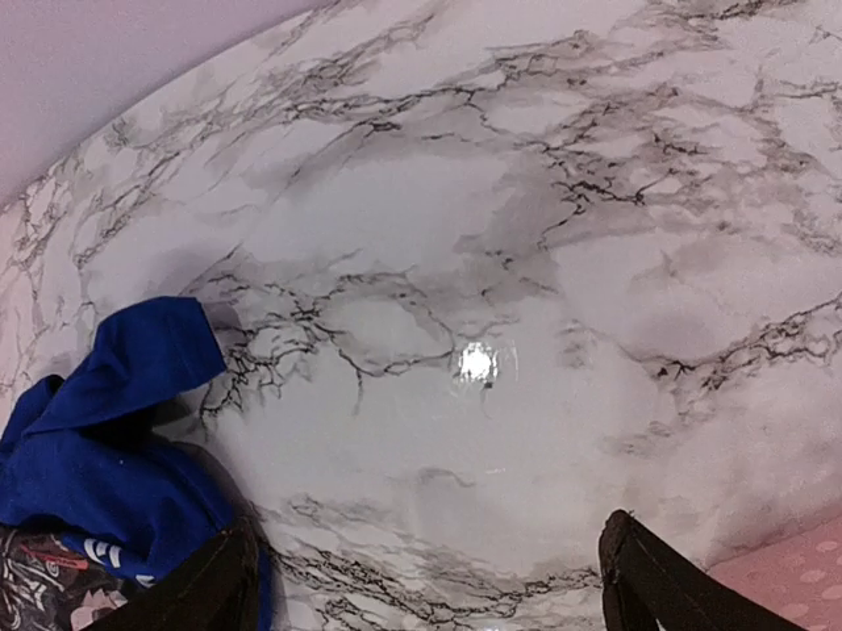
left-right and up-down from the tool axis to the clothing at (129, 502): Left by 0.14 m and down by 0.07 m.
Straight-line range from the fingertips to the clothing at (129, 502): 0.16 m.
